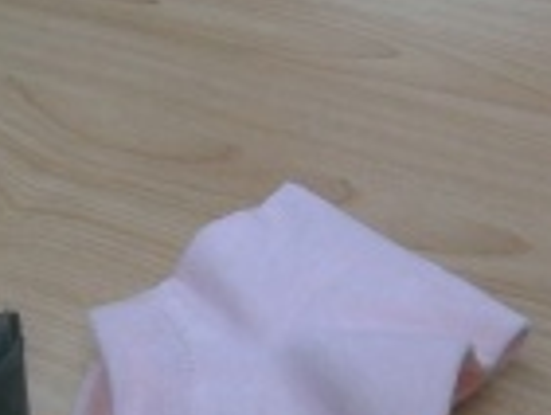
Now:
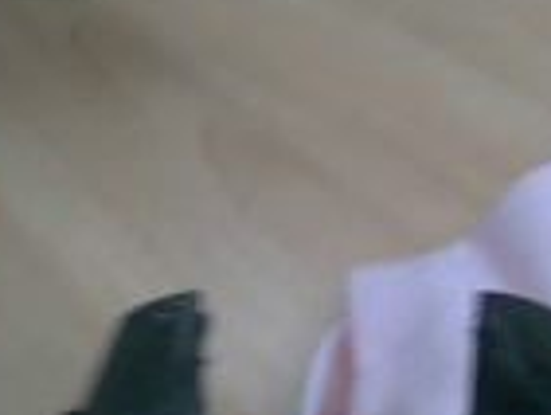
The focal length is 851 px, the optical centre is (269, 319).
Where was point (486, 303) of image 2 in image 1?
on the gripper
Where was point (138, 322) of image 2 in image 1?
on the gripper
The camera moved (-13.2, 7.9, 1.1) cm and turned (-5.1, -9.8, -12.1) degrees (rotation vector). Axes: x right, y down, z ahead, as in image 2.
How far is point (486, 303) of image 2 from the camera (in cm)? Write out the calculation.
Same point in image 1: it moves with the camera, so can't triangulate
Depth ≈ 10.2 cm
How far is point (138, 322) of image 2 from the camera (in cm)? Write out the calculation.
Same point in image 1: it moves with the camera, so can't triangulate
Depth ≈ 9.6 cm
